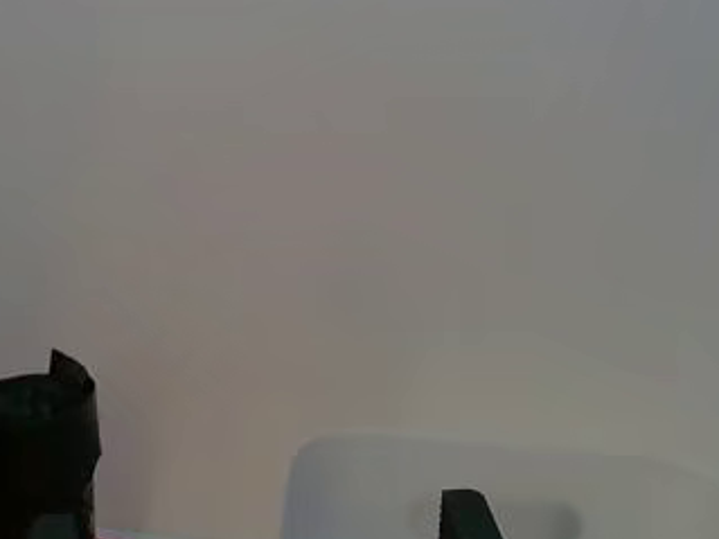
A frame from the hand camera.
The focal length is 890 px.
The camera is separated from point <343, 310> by 44.0 cm.
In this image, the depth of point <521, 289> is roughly 43.0 cm.
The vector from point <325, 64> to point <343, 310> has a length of 12.1 cm.
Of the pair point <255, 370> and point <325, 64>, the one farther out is point <255, 370>.
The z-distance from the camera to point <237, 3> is 38.2 cm.
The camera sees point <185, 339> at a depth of 45.3 cm.
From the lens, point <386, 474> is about 42.1 cm away.
